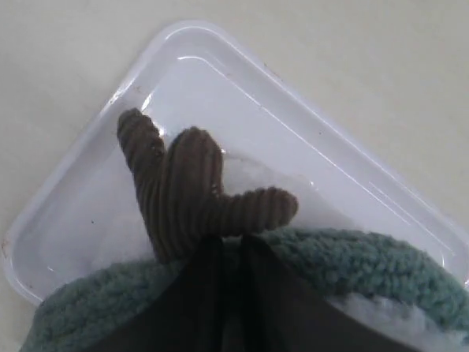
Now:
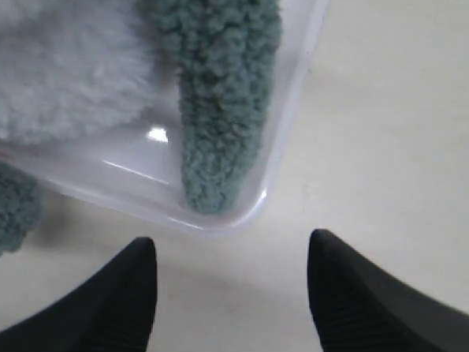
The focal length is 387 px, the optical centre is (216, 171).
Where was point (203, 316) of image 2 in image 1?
out of view
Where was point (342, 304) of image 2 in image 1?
on the gripper
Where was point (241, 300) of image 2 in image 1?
out of view
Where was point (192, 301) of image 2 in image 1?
out of view
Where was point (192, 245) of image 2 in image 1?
out of view
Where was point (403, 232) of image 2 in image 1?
out of view
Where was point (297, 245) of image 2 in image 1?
out of view
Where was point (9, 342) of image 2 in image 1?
on the gripper
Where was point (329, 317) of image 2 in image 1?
on the gripper
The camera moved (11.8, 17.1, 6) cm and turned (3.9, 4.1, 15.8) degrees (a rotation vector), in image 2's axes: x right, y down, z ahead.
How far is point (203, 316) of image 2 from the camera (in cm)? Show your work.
Same point in image 1: out of view, so can't triangulate
Depth: about 20.3 cm
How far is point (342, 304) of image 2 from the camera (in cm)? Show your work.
Same point in image 1: it moves with the camera, so can't triangulate
Depth: about 9.1 cm
